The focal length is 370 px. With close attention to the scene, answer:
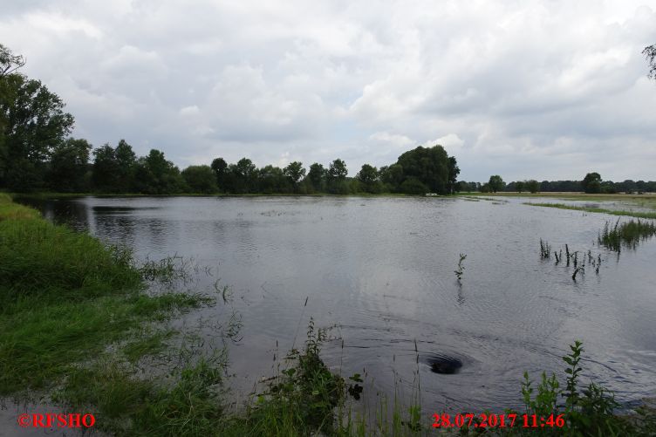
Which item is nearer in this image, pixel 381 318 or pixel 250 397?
pixel 250 397

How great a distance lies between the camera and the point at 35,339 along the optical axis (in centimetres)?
742

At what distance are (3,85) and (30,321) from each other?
1261 inches

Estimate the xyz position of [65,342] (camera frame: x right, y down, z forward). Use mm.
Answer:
(-5539, 2618, 7762)

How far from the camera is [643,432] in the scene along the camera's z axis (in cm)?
474

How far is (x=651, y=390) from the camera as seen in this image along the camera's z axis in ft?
24.0

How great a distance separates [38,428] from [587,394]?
7.68 meters

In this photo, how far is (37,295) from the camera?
33.7 feet

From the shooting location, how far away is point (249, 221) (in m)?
40.3

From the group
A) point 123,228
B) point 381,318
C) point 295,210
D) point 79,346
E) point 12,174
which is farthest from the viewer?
point 12,174

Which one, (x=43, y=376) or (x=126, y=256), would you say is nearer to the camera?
(x=43, y=376)

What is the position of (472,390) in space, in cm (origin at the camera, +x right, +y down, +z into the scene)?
(286, 340, 728)

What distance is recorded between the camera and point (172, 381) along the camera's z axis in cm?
675

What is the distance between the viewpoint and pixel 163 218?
1591 inches

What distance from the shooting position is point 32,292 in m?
10.4

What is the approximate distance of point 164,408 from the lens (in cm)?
555

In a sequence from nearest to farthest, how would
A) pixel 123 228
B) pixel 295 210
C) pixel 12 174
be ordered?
pixel 123 228 → pixel 295 210 → pixel 12 174

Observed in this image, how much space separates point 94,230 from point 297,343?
25649 millimetres

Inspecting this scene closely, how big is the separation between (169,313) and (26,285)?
4.11 meters

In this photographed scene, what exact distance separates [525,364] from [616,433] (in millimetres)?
3860

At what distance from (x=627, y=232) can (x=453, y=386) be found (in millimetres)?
28045

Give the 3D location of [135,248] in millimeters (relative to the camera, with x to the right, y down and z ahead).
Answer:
(-11235, 1732, 21453)

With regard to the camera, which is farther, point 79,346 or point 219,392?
point 79,346
